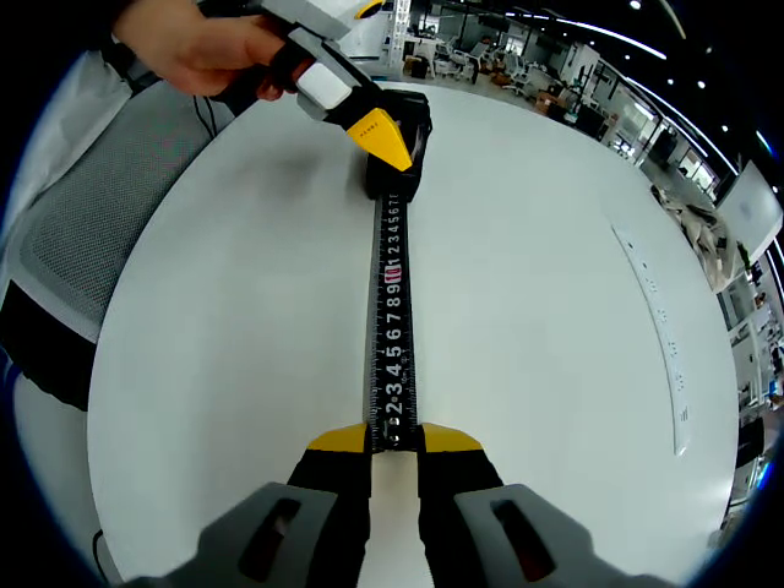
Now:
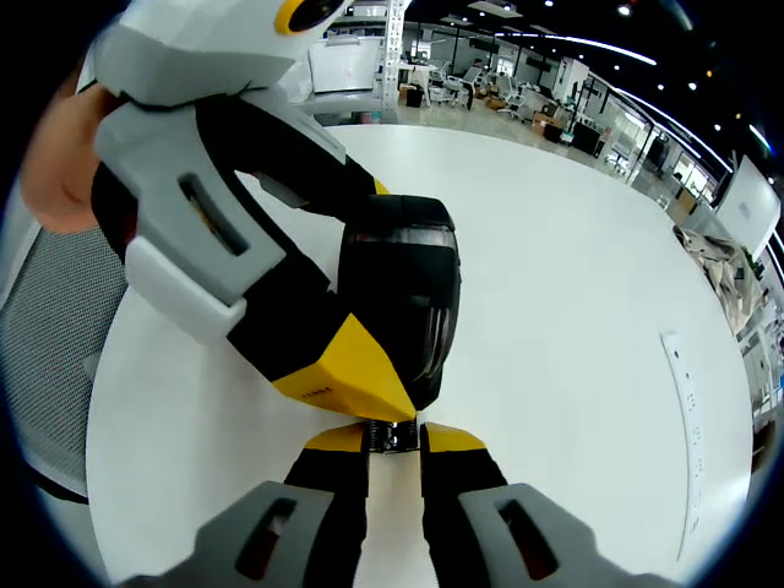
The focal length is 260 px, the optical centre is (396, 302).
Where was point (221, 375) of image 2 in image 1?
[274, 194]
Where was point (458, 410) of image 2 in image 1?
[434, 209]
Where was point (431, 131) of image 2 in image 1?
[433, 89]
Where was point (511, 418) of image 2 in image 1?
[472, 220]
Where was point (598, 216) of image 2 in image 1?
[562, 152]
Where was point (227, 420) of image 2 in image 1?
[276, 214]
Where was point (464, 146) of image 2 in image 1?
[454, 98]
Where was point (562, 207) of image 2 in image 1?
[528, 140]
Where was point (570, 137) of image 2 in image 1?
[573, 118]
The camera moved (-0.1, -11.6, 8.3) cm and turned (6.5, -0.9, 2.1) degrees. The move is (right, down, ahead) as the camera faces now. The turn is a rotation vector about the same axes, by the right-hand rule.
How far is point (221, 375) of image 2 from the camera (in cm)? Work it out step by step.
In image 1: (274, 194)
Lens distortion: too large to triangulate
Depth ≈ 13.0 cm
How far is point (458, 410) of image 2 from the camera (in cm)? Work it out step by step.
In image 1: (434, 209)
Lens distortion: too large to triangulate
Depth ≈ 13.1 cm
